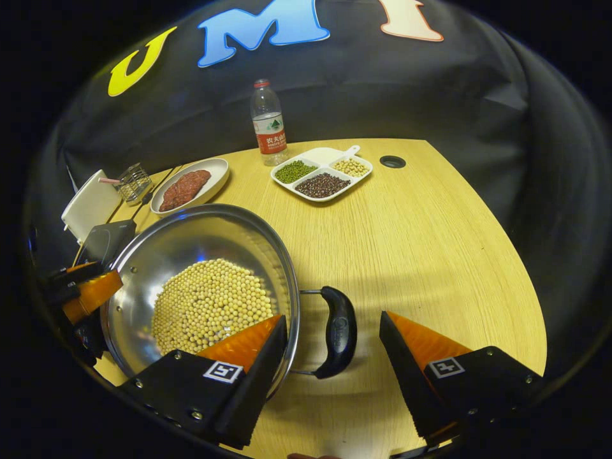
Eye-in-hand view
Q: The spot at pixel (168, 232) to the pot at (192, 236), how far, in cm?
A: ~3.9 cm
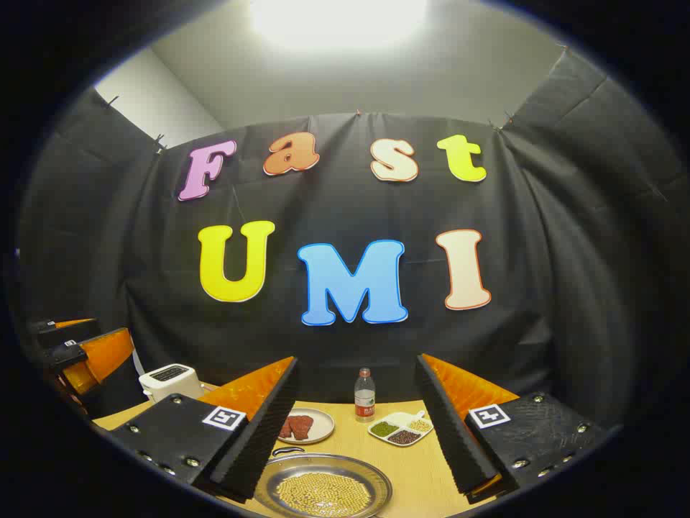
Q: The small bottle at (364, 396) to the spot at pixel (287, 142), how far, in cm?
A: ~112.0 cm
